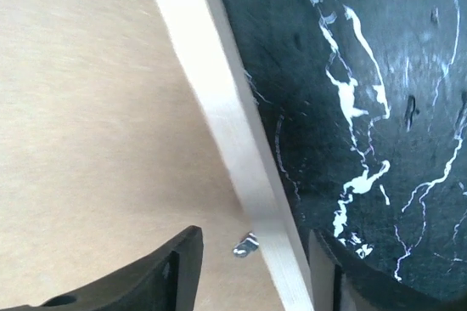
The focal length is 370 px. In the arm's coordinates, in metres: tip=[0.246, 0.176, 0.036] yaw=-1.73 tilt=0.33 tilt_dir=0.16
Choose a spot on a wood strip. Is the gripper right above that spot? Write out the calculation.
Wood strip: pixel (188, 1)
Where the gripper would land: (257, 219)
Error right in the image: about -0.020 m
Error up in the image: about 0.084 m
Image right, in the arm's axes = (cos(yaw), sin(yaw)) = (cos(-1.73), sin(-1.73)) = (-0.159, -0.987)
Image up, in the arm's axes = (-sin(yaw), cos(yaw)) = (0.987, -0.159)
Move = error right * image right + error up * image up = -0.020 * (-0.159, -0.987) + 0.084 * (0.987, -0.159) = (0.086, 0.006) m
Goal = tip + move = (0.246, 0.176) + (0.086, 0.006) = (0.332, 0.182) m
Distance to move = sqrt(0.086^2 + 0.006^2) = 0.086 m
Lined up (within 0.02 m)? 0.086 >= 0.02, so no
